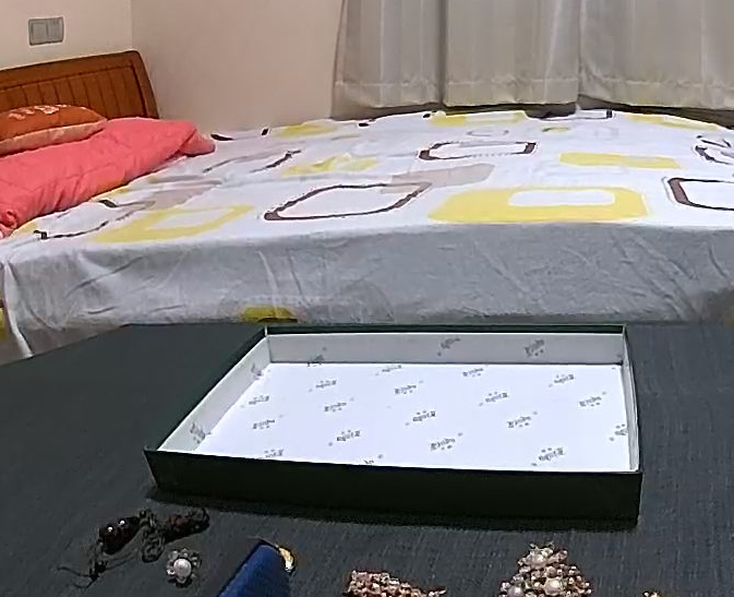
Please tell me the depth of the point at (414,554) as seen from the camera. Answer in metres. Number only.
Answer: 0.360
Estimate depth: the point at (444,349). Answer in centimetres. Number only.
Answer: 57.4
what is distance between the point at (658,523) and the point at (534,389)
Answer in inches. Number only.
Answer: 7.1
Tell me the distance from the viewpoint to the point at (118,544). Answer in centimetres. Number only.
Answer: 40.2
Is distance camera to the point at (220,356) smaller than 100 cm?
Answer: yes
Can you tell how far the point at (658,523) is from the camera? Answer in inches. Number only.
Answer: 13.6
